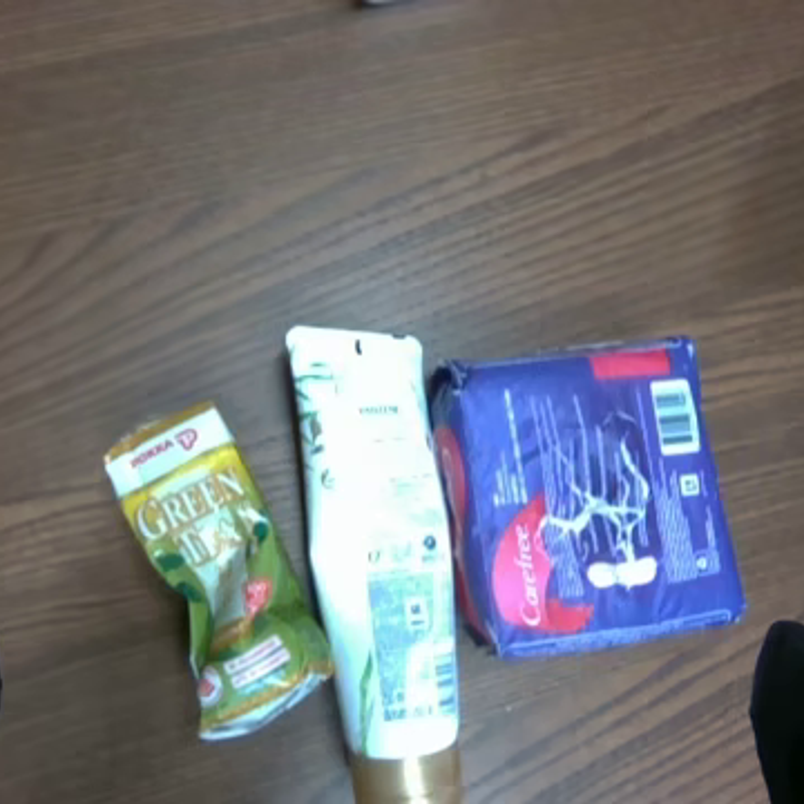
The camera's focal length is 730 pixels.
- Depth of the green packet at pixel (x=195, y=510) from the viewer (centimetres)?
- 29.9 centimetres
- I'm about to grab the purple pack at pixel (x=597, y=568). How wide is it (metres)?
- 0.118 metres
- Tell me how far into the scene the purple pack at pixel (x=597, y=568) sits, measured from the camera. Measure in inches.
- 11.9 inches
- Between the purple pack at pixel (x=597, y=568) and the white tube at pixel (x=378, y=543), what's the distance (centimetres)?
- 9.3 centimetres
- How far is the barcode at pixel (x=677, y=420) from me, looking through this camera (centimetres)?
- 32.0 centimetres
